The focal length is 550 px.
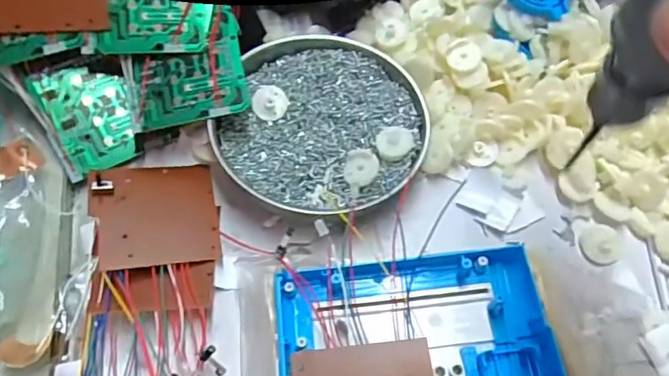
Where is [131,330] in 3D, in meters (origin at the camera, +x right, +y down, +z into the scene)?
(-0.110, 0.077, 0.294)

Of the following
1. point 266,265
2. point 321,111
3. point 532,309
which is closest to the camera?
point 532,309

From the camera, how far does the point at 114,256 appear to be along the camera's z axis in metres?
0.308

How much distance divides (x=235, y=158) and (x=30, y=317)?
0.148m

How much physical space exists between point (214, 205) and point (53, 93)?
0.125m

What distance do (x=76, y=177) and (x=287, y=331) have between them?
6.96 inches

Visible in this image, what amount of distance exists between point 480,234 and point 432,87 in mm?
109

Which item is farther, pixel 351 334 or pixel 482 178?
pixel 482 178

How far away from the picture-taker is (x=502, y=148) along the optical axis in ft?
1.172

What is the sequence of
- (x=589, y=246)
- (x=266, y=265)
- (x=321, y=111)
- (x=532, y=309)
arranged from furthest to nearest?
(x=321, y=111)
(x=589, y=246)
(x=266, y=265)
(x=532, y=309)

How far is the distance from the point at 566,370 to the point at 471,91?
18.8 cm

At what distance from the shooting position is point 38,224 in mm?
325

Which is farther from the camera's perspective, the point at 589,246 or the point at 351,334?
the point at 589,246

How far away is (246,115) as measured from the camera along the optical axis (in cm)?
36.1

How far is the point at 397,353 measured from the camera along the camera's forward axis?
26.8 centimetres

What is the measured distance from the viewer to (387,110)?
364 millimetres

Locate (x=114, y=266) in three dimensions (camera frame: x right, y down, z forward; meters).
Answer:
(-0.123, 0.044, 0.305)

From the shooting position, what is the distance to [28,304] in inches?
12.19

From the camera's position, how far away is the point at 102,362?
0.960ft

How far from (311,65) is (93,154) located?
0.509 ft

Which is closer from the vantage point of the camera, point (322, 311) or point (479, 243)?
point (322, 311)

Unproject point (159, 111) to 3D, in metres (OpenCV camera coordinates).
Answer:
(-0.108, -0.047, 0.336)

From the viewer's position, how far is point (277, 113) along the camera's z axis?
0.362 m
